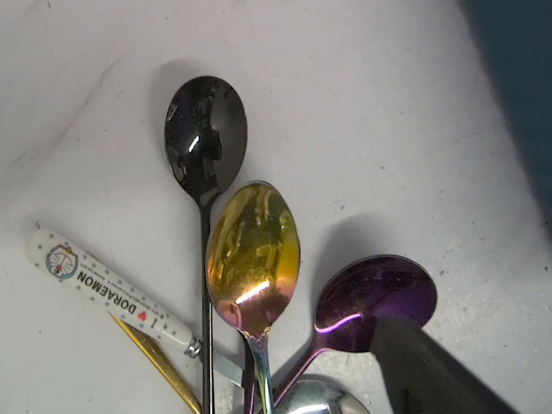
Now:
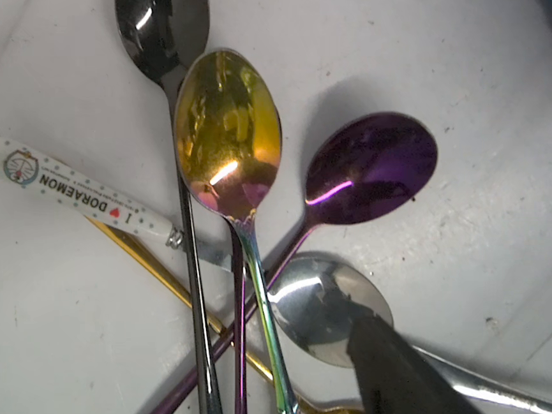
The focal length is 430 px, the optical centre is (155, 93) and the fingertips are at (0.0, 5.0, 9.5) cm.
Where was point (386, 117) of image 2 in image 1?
[395, 260]
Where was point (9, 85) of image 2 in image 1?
[56, 178]
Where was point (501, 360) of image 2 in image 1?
out of view
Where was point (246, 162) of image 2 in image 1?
[270, 288]
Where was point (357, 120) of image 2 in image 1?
[369, 258]
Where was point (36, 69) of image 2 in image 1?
[83, 168]
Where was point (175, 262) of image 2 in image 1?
[190, 370]
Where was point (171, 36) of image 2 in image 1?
[212, 160]
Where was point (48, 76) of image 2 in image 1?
[93, 176]
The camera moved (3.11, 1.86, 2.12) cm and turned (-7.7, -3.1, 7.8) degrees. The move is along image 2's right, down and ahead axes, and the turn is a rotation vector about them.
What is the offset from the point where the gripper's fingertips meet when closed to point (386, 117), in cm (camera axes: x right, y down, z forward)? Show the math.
In image 1: (395, 260)
Lens distortion: small, but non-square pixels can throw off triangulation
Depth by eye ≈ 16.2 cm
Right of the camera = (x - centre x) * depth / focal length = (386 - 155) * 16.2 / 430 = 8.7 cm
Down from the camera = (y - centre y) * depth / focal length = (117 - 93) * 16.2 / 430 = 0.9 cm
From the fingertips = (right, down, depth) - fingertips = (8.7, 0.9, 16.2) - (0.0, 5.0, 9.5) = (8.7, -4.1, 6.7) cm
Between the fingers? no
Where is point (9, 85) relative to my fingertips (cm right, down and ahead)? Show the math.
In image 1: (56, 178)
Lens distortion: small
Without the rotation = (56, 178) rotated by (7.7, 3.1, -7.8) degrees = (90, 129)
Disparity in x = 90 - 9 = 81 px
Pixels from centre = 90 - 155 = -65 px
Depth = (focal length * move right - pixels from centre * move ahead) / disparity = (430 * 3.11 - (-65) * 2.12) / 81 = (1337.3 - (-137.8)) / 81 = 1475.1 / 81 = 18.2 cm
Right of the camera = (x - centre x) * depth / focal length = (9 - 155) * 18.2 / 430 = -6.2 cm
Down from the camera = (y - centre y) * depth / focal length = (85 - 93) * 18.2 / 430 = -0.3 cm
From the fingertips = (right, down, depth) - fingertips = (-6.2, -0.3, 18.2) - (0.0, 5.0, 9.5) = (-6.2, -5.3, 8.7) cm
Between the fingers? no
